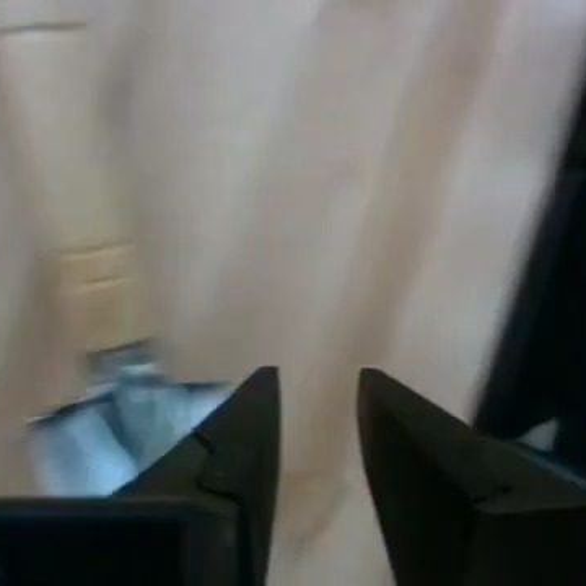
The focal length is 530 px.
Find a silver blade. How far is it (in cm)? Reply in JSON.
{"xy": [114, 430], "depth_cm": 13.9}
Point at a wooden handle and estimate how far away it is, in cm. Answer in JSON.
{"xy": [65, 181], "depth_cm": 13.4}
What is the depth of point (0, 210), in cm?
12.7
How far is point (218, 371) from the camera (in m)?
0.17
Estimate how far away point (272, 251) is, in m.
0.18
